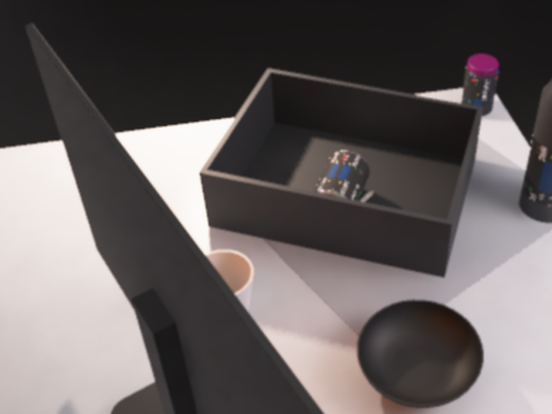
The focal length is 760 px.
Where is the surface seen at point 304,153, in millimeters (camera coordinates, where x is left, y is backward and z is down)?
(-53, -1411, -98)

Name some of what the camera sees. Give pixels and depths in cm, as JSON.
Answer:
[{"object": "bowl", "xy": [420, 353], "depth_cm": 107.9}, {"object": "monitor", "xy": [189, 346], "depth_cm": 80.3}, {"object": "jar", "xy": [480, 82], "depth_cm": 140.7}]

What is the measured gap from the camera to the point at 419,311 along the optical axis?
1.10 meters

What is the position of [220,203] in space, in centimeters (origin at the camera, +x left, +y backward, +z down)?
(8.6, -124.4, -0.6)

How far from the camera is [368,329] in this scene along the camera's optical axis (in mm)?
1079

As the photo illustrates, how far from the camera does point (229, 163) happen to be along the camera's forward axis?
130.2cm

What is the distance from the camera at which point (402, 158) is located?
1388 millimetres

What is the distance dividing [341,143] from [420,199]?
0.20 m

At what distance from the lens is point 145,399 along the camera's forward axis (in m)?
1.06

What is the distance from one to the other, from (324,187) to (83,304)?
40.2cm

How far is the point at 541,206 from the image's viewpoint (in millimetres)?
1229

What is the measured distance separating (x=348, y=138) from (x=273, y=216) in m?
0.29

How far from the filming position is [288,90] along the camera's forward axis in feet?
4.64

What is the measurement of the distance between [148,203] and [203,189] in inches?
21.34

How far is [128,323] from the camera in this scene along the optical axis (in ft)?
3.82
